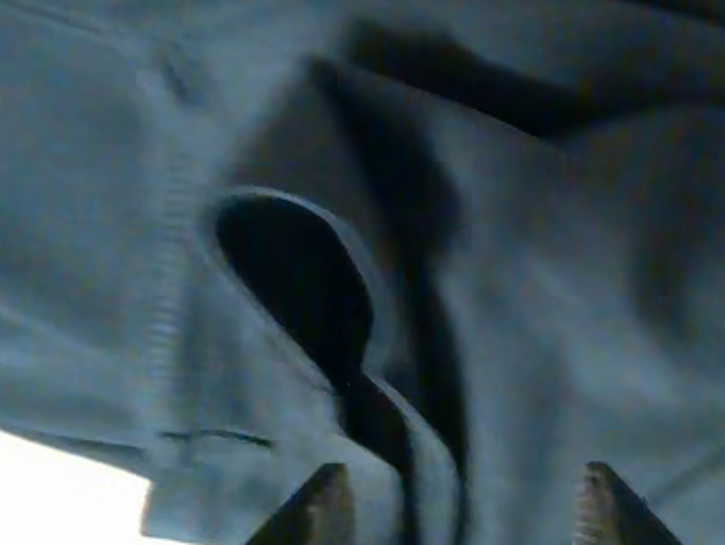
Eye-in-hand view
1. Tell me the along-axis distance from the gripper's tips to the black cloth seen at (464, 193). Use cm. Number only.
6.5
